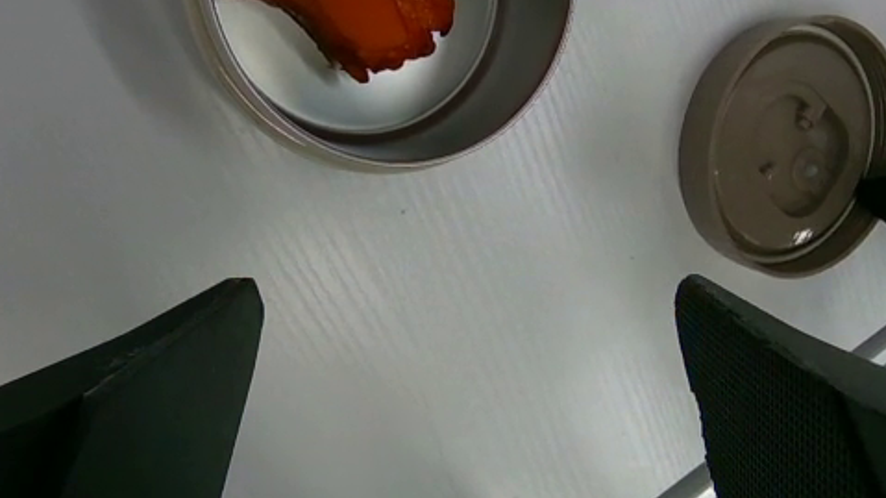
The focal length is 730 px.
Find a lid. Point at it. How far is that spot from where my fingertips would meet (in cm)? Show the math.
Where the fingertips would meet: at (461, 296), depth ≈ 14.9 cm
Lid: at (794, 113), depth ≈ 32.6 cm
Forward = object depth − fingertip depth = 32.6 − 14.9 = 17.7 cm
Right of the fingertips ≈ 15.2 cm
Down from the fingertips ≈ -5.9 cm
Total distance = √(forward² + right² + down²) = √(17.7² + 15.2² + (-5.9)²) = 24.1 cm
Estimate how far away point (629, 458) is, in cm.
33.4
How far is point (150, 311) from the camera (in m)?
0.24
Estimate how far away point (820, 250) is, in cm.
33.8
